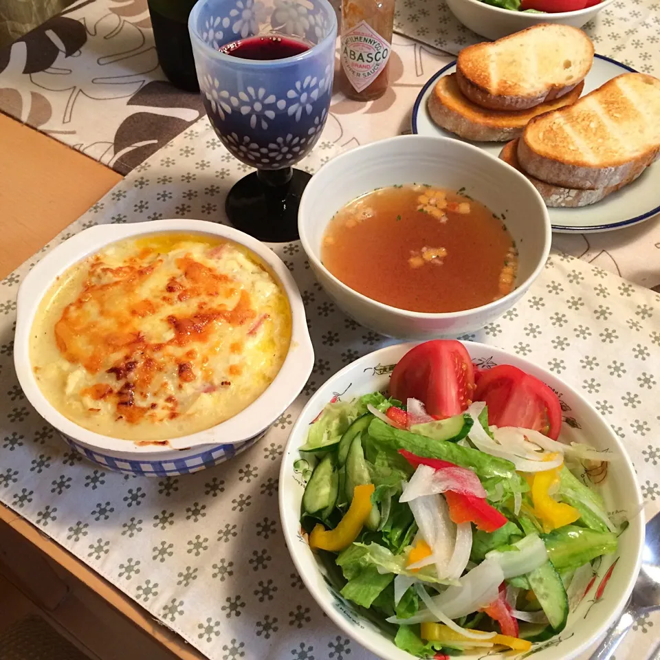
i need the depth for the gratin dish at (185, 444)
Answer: Depth: 44.7 cm.
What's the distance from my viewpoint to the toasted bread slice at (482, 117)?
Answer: Somewhere near 66.5 cm.
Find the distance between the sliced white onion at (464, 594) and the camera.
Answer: Roughly 41.6 cm from the viewpoint.
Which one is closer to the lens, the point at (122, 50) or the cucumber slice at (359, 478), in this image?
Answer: The cucumber slice at (359, 478), I think.
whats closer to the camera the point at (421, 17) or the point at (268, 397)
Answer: That's the point at (268, 397).
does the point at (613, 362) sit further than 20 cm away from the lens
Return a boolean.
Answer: true
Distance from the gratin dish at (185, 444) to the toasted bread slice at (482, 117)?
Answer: Best guess: 35.1 cm.
